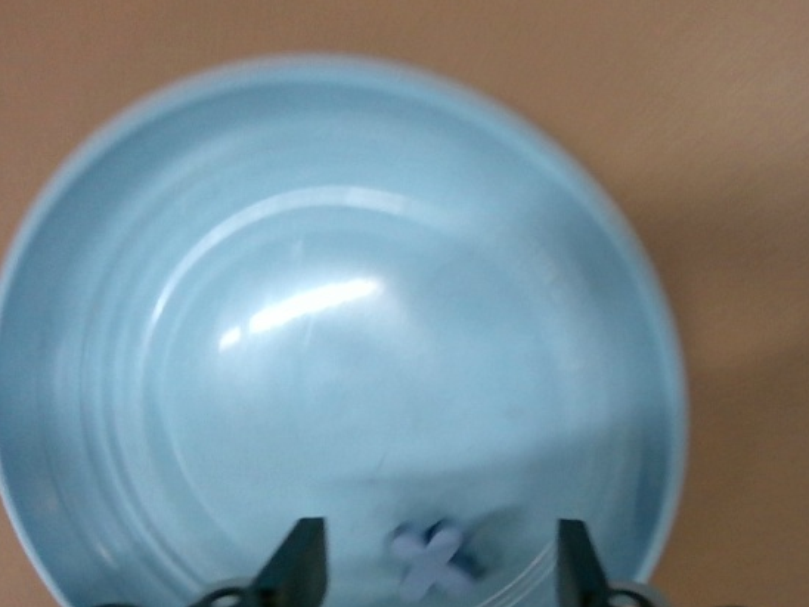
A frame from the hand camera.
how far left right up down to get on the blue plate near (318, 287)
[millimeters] 38 mm to the left, 80 mm up
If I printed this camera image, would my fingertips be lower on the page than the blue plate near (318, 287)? yes
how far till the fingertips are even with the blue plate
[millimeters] 19 mm
